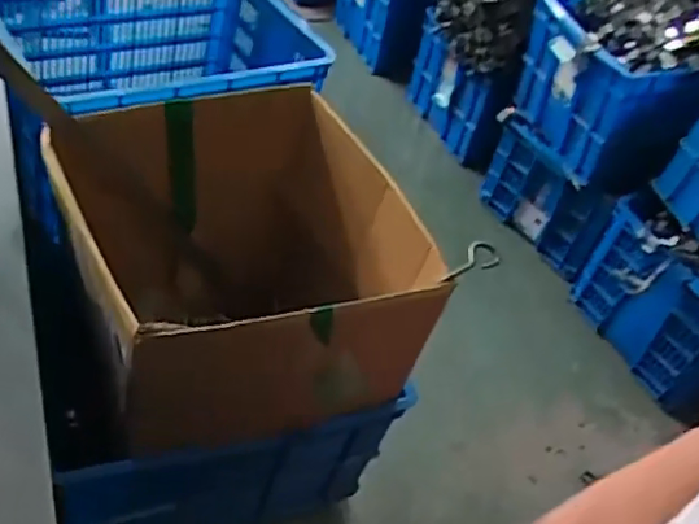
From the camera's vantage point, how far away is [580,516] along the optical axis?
0.613 m

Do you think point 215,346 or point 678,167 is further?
point 678,167

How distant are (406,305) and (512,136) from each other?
1.480 meters

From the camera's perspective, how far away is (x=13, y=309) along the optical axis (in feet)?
3.161

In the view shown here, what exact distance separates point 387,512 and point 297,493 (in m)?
0.306

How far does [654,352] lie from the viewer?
6.781 ft

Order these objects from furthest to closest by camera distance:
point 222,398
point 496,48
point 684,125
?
point 496,48 > point 684,125 > point 222,398

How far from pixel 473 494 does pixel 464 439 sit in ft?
0.411

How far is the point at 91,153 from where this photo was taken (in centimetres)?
127.5

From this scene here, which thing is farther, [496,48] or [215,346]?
[496,48]

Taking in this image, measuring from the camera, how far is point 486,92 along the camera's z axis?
2698 mm

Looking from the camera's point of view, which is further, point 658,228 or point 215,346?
point 658,228

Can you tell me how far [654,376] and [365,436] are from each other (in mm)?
1051

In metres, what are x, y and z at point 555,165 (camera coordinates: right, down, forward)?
(0.577, -0.277, 2.291)

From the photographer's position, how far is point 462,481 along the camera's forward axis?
176.6cm

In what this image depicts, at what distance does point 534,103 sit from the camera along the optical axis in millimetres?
2392

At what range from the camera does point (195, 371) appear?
1.003 meters

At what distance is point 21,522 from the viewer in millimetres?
734

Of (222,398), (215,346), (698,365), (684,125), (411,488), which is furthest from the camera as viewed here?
(684,125)

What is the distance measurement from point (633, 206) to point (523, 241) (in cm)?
46.4

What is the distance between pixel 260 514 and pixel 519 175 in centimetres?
141.5

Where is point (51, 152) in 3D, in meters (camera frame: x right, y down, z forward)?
(-0.508, -0.187, 1.214)

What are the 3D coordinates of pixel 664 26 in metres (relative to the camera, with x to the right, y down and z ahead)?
(0.761, -0.581, 2.017)
